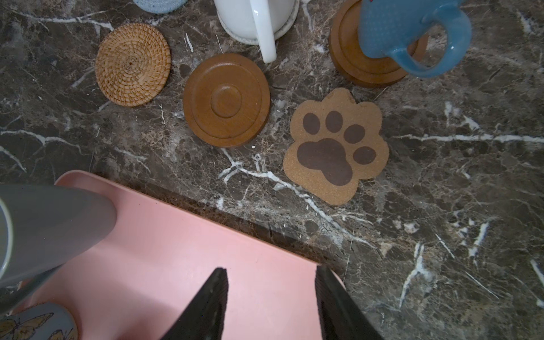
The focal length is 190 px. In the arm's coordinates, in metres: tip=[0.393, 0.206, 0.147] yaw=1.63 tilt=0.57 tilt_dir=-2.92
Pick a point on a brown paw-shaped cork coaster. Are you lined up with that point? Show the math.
Brown paw-shaped cork coaster: at (337, 153)
Where the gripper would land: (281, 225)
Offset right in the image ≈ 0.065 m
Offset up in the image ≈ 0.077 m
Image right, in the arm's axes = (cos(yaw), sin(yaw)) = (cos(1.63), sin(1.63)) = (-0.059, 0.998)
Image up, in the arm's axes = (-sin(yaw), cos(yaw)) = (-0.998, -0.059)
Move = offset right * image right + offset up * image up = 0.065 * (-0.059, 0.998) + 0.077 * (-0.998, -0.059) = (-0.081, 0.060) m
New position = tip + move = (0.393, 0.206) + (-0.081, 0.060) = (0.312, 0.266) m
Distance to move = sqrt((-0.081)^2 + 0.060^2) = 0.101 m
Lined up (within 0.02 m)? 0.101 >= 0.02, so no
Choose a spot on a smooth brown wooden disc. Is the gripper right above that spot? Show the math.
Smooth brown wooden disc: at (227, 91)
Where the gripper would land: (281, 225)
Offset right in the image ≈ -0.066 m
Offset up in the image ≈ 0.153 m
Image right, in the arm's axes = (cos(yaw), sin(yaw)) = (cos(1.63), sin(1.63)) = (-0.059, 0.998)
Image up, in the arm's axes = (-sin(yaw), cos(yaw)) = (-0.998, -0.059)
Move = offset right * image right + offset up * image up = -0.066 * (-0.059, 0.998) + 0.153 * (-0.998, -0.059) = (-0.149, -0.075) m
New position = tip + move = (0.393, 0.206) + (-0.149, -0.075) = (0.244, 0.131) m
Distance to move = sqrt((-0.149)^2 + (-0.075)^2) = 0.167 m
Lined up (within 0.02 m)? 0.167 >= 0.02, so no
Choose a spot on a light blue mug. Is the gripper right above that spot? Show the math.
Light blue mug: at (395, 21)
Where the gripper would land: (281, 225)
Offset right in the image ≈ 0.099 m
Offset up in the image ≈ 0.169 m
Image right, in the arm's axes = (cos(yaw), sin(yaw)) = (cos(1.63), sin(1.63)) = (-0.059, 0.998)
Image up, in the arm's axes = (-sin(yaw), cos(yaw)) = (-0.998, -0.059)
Move = offset right * image right + offset up * image up = 0.099 * (-0.059, 0.998) + 0.169 * (-0.998, -0.059) = (-0.175, 0.089) m
New position = tip + move = (0.393, 0.206) + (-0.175, 0.089) = (0.218, 0.295) m
Distance to move = sqrt((-0.175)^2 + 0.089^2) = 0.196 m
Lined up (within 0.02 m)? 0.196 >= 0.02, so no
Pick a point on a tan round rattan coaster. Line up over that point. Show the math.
Tan round rattan coaster: at (133, 58)
Where the gripper would land: (281, 225)
Offset right in the image ≈ -0.195 m
Offset up in the image ≈ 0.203 m
Image right, in the arm's axes = (cos(yaw), sin(yaw)) = (cos(1.63), sin(1.63)) = (-0.059, 0.998)
Image up, in the arm's axes = (-sin(yaw), cos(yaw)) = (-0.998, -0.059)
Move = offset right * image right + offset up * image up = -0.195 * (-0.059, 0.998) + 0.203 * (-0.998, -0.059) = (-0.191, -0.207) m
New position = tip + move = (0.393, 0.206) + (-0.191, -0.207) = (0.202, -0.001) m
Distance to move = sqrt((-0.191)^2 + (-0.207)^2) = 0.282 m
Lined up already (within 0.02 m)? 0.282 >= 0.02, so no
